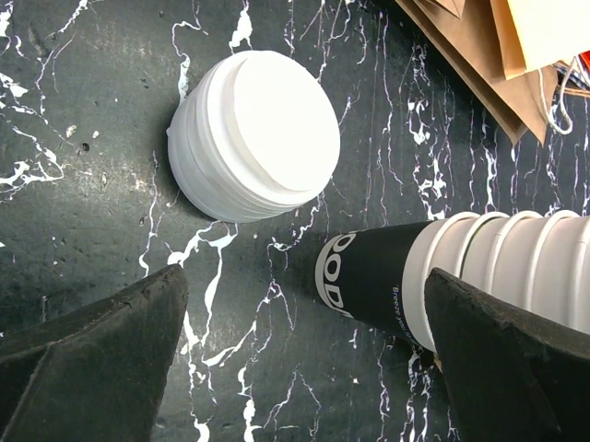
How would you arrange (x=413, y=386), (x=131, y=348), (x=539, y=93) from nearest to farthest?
(x=131, y=348)
(x=413, y=386)
(x=539, y=93)

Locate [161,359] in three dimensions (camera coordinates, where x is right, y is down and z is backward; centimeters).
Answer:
(-4.1, 4.3, -12.5)

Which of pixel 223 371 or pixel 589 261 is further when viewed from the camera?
pixel 223 371

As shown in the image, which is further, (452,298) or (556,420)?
(452,298)

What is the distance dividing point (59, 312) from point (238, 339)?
4.15 inches

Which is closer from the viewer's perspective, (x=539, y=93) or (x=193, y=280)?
(x=193, y=280)

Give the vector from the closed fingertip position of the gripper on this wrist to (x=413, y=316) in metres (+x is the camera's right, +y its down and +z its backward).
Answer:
(0.061, 0.032, -0.063)

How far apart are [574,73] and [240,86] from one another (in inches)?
18.66

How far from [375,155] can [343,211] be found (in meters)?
0.061

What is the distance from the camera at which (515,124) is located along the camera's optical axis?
1.403 feet

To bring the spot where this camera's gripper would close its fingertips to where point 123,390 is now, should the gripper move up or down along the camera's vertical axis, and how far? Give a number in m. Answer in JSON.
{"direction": "down", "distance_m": 0.023}

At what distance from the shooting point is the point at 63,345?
0.077 metres

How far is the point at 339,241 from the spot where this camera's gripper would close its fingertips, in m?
0.144

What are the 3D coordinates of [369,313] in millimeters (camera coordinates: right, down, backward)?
(47, 59, -251)

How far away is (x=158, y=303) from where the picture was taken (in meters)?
0.122

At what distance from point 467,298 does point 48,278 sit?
0.197m

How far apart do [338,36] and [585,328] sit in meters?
0.265

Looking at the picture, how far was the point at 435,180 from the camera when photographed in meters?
0.386

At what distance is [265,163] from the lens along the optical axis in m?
0.199

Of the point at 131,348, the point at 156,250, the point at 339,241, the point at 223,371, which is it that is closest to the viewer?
the point at 131,348

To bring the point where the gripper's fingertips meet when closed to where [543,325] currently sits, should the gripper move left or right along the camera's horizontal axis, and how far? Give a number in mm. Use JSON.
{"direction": "right", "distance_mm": 52}

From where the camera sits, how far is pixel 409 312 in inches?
8.46

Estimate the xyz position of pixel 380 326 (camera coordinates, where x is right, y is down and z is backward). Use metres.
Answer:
(0.054, 0.067, -0.251)

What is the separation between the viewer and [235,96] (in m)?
0.193

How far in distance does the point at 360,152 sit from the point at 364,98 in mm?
46

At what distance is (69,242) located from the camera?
0.209 metres

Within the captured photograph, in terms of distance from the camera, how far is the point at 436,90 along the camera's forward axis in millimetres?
388
